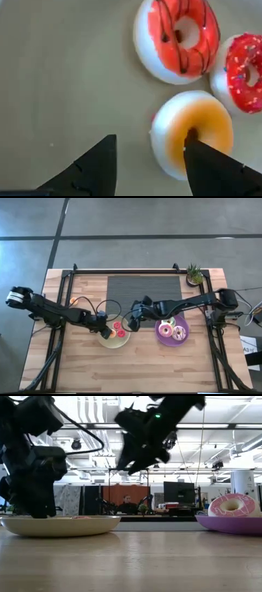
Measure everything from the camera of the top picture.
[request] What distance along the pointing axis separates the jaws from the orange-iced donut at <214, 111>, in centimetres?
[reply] 1.8 cm
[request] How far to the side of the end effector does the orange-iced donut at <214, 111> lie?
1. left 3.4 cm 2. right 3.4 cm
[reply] 2.
